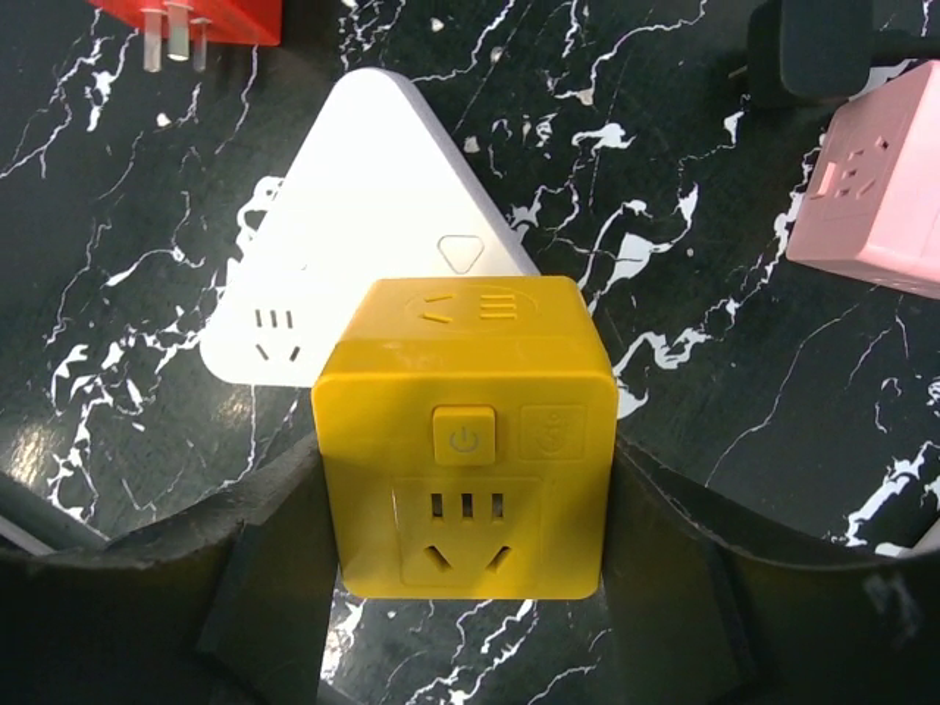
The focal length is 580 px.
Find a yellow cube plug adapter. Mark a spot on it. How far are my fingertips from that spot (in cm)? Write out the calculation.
Where the fingertips would meet: at (468, 433), depth: about 14.9 cm
Yellow cube plug adapter: at (466, 439), depth: about 10.9 cm
Ahead = object depth - fingertip depth = 10.9 - 14.9 = -4.0 cm
Right of the fingertips: about 0.0 cm
Down from the fingertips: about -0.4 cm
Total distance = sqrt(ahead^2 + right^2 + down^2) = sqrt((-4.0)^2 + 0.0^2 + (-0.4)^2) = 4.0 cm
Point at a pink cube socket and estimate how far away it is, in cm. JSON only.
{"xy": [880, 190], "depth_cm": 17.1}
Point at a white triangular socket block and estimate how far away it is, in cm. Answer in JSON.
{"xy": [376, 221], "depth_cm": 20.2}
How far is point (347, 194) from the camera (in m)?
0.20
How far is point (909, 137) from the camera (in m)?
0.16
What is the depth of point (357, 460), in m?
0.11
